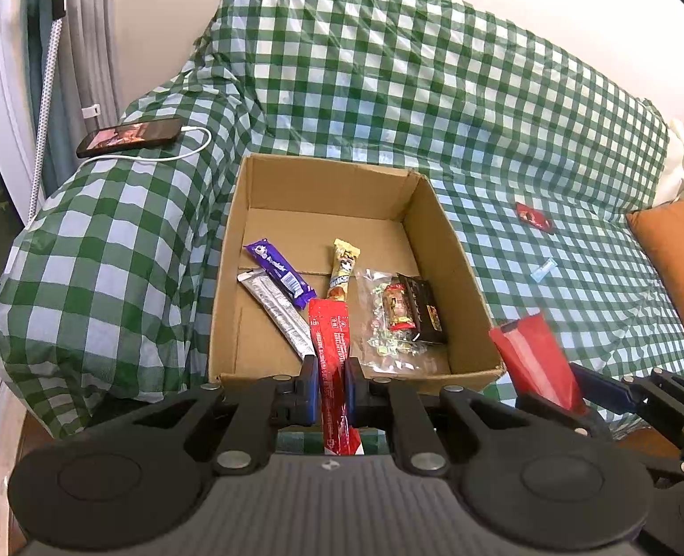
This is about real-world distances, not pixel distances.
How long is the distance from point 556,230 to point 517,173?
0.625 ft

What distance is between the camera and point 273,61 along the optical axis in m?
0.594

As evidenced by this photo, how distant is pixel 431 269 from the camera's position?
467 mm

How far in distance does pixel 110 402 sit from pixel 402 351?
1.115ft

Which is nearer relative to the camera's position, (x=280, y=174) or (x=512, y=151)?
(x=280, y=174)

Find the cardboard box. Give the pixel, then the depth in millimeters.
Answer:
(434, 236), 465 millimeters

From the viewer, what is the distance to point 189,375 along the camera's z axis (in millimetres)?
346

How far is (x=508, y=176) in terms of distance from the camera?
78.7 cm

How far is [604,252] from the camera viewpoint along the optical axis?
706mm

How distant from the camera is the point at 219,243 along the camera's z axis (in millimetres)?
494

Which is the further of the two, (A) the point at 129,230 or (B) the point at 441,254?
(B) the point at 441,254

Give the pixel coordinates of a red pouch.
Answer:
[534, 360]

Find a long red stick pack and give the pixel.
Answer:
(331, 342)

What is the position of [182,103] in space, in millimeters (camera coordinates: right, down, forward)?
(-280, -310, 473)

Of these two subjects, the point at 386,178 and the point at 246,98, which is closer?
the point at 386,178

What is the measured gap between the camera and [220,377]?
23.6cm

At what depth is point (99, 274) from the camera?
25.2 centimetres

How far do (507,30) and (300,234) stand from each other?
0.710 meters

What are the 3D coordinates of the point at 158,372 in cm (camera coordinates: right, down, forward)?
(-18.5, 9.6, 28.7)

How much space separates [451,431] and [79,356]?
0.289 m
